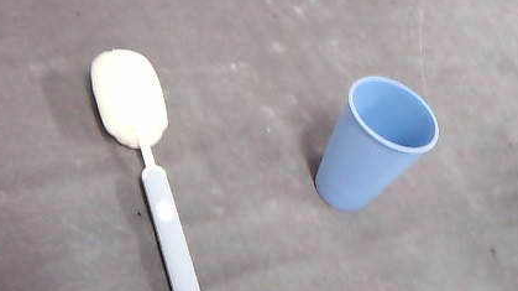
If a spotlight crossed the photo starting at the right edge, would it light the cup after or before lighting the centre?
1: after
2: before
2
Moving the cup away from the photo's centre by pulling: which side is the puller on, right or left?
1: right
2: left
1
